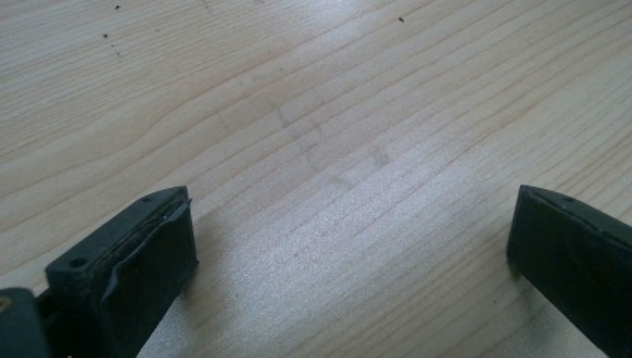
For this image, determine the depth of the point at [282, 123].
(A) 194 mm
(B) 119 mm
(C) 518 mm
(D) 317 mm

(B) 119 mm

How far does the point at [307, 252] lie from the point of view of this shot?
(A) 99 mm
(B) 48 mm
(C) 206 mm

(A) 99 mm

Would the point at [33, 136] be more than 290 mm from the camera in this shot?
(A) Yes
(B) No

(B) No

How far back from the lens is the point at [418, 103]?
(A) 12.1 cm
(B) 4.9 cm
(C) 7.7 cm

(A) 12.1 cm

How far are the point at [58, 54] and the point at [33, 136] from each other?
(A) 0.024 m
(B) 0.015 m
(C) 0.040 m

(C) 0.040 m

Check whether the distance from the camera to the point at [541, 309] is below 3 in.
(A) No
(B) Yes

(A) No

